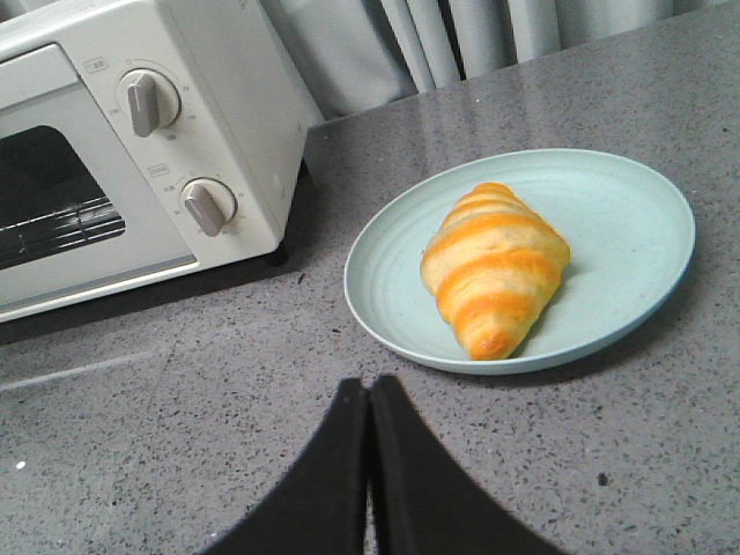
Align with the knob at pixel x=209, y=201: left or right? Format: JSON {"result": "left"}
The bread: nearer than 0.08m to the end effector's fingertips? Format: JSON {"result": false}
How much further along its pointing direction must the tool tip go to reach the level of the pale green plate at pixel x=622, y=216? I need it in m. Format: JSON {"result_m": 0.239}
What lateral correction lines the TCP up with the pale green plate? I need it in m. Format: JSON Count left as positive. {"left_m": -0.156}
